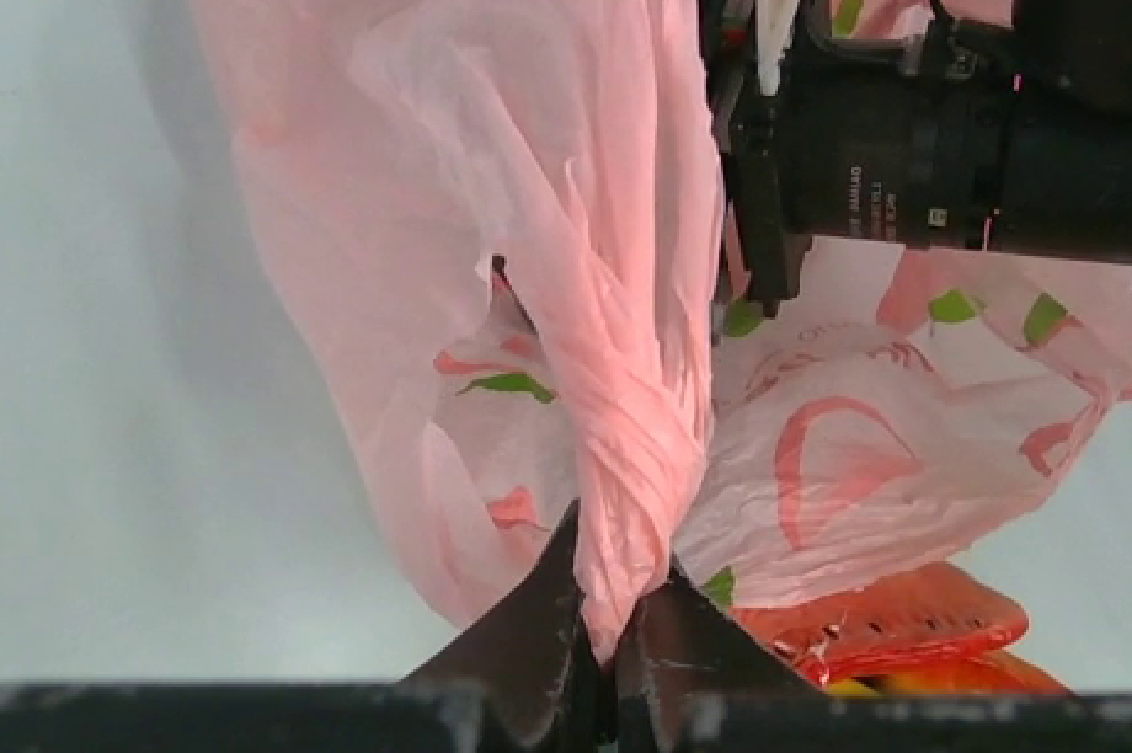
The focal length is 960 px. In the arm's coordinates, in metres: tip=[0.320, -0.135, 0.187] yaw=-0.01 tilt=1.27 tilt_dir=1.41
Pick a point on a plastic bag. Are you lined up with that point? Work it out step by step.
Plastic bag: pixel (638, 426)
Going straight down, the gripper lands at: (598, 506)
Offset right in the image ~ -0.011 m (measured parallel to the ground, though from here the point appears right of the landing spot)
Offset up in the image ~ 0.001 m
Image right, in the arm's axes = (cos(yaw), sin(yaw)) = (cos(-0.01), sin(-0.01)) = (1.000, -0.010)
Image up, in the arm's axes = (-sin(yaw), cos(yaw)) = (0.010, 1.000)
Move = offset right * image right + offset up * image up = -0.011 * (1.000, -0.010) + 0.001 * (0.010, 1.000) = (-0.011, 0.001) m
Goal = tip + move = (0.320, -0.135) + (-0.011, 0.001) = (0.309, -0.134) m
Length of the move = sqrt((-0.011)**2 + 0.001**2) = 0.011 m
Lined up (within 0.02 m)? 0.011 < 0.02, so yes
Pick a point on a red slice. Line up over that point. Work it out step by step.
Red slice: pixel (882, 621)
Going straight down, the gripper lands at: (598, 506)
Offset right in the image ~ 0.159 m
Offset up in the image ~ 0.003 m
Image right, in the arm's axes = (cos(yaw), sin(yaw)) = (cos(-0.01), sin(-0.01)) = (1.000, -0.010)
Image up, in the arm's axes = (-sin(yaw), cos(yaw)) = (0.010, 1.000)
Move = offset right * image right + offset up * image up = 0.159 * (1.000, -0.010) + 0.003 * (0.010, 1.000) = (0.159, 0.001) m
Goal = tip + move = (0.320, -0.135) + (0.159, 0.001) = (0.479, -0.134) m
Length of the move = sqrt(0.159**2 + 0.001**2) = 0.159 m
Lined up before moving (within 0.02 m)? 0.159 >= 0.02, so no
